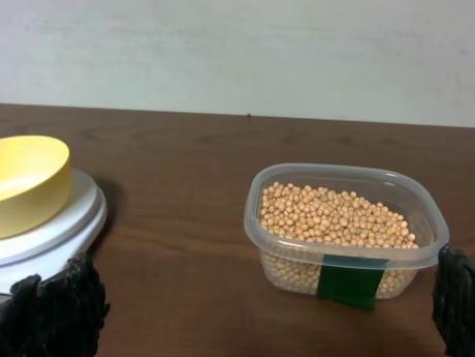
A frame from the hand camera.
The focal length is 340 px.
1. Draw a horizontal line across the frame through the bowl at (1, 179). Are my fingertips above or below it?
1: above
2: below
2
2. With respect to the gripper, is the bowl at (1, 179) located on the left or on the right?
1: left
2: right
1
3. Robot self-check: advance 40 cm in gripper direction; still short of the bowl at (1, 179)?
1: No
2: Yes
1
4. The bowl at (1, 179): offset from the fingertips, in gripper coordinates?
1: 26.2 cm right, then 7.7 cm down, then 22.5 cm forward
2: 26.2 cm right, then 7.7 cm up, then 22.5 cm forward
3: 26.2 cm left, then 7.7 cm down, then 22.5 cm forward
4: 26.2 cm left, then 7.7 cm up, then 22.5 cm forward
3
